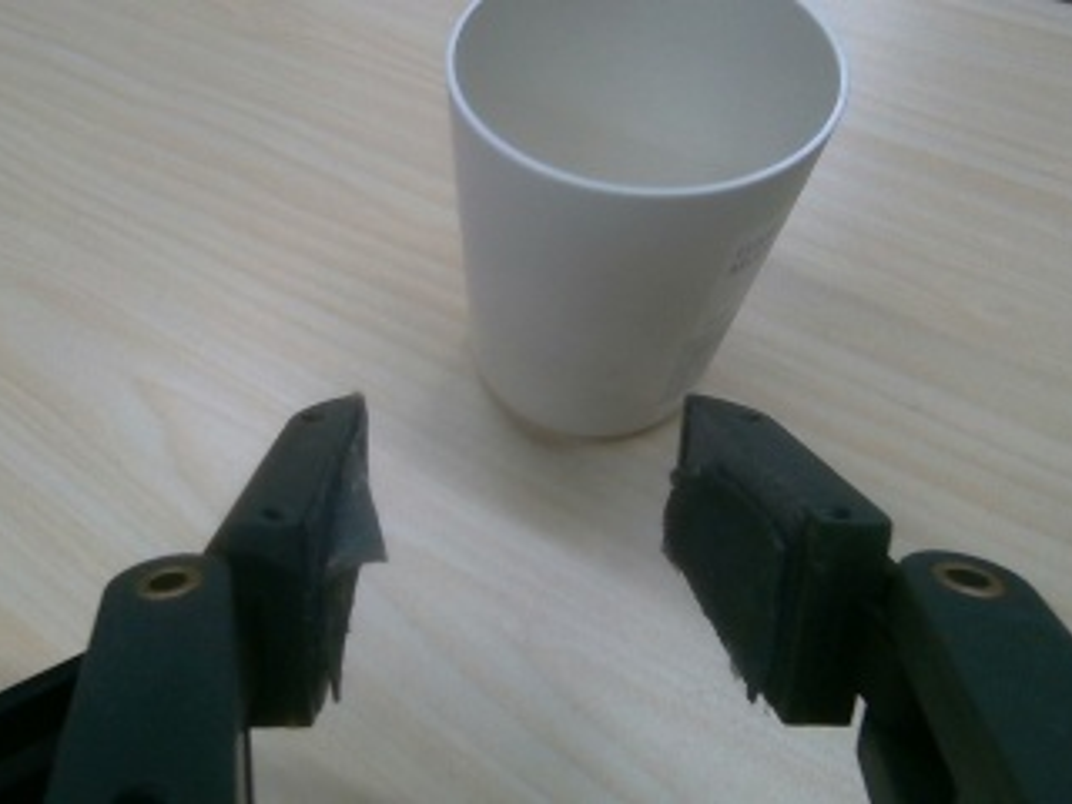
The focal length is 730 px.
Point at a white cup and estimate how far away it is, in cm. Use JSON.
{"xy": [648, 216], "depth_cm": 12.6}
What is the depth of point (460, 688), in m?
0.177
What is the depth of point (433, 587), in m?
0.189
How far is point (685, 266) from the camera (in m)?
0.138
